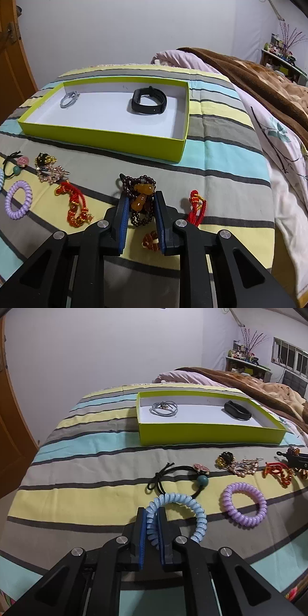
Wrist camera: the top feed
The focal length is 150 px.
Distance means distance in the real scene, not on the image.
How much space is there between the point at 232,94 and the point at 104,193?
0.33 m

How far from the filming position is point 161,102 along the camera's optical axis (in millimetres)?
230

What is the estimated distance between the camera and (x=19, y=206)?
111 millimetres

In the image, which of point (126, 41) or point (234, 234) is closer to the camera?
point (234, 234)

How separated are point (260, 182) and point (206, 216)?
8.7 cm

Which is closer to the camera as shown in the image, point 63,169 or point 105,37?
point 63,169

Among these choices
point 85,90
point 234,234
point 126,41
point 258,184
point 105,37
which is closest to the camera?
point 234,234

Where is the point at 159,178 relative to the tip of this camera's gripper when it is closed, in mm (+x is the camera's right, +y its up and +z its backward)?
(16, 16, -20)

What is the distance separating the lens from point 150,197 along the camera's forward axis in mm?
116

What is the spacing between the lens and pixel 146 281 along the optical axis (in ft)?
0.27

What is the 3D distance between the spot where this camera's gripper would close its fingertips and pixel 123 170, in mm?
40

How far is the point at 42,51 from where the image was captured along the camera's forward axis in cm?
74.8

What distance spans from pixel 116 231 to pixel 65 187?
89 millimetres

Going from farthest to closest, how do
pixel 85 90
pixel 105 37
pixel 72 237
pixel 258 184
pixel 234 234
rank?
1. pixel 105 37
2. pixel 85 90
3. pixel 258 184
4. pixel 234 234
5. pixel 72 237

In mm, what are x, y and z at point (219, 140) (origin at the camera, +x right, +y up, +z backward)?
(87, 18, -179)

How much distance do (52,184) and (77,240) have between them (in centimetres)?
10.5

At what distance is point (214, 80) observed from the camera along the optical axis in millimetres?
321

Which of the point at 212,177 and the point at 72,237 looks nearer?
the point at 72,237

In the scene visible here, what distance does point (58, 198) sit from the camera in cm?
12.5

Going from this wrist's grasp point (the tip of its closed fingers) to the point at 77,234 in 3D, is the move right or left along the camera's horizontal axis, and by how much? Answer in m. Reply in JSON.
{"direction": "left", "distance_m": 0.033}

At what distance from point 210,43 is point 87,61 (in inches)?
49.52

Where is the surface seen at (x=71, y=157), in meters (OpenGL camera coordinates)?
(-0.103, -0.004, -0.162)

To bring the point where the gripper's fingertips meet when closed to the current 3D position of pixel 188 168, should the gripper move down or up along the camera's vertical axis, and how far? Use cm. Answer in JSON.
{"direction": "up", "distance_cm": 2.6}

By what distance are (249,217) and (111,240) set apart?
5.19 inches

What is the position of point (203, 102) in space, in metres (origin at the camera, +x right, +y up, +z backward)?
(0.090, 0.091, -0.240)

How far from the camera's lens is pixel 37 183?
0.14m

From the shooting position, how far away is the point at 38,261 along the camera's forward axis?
3.6cm
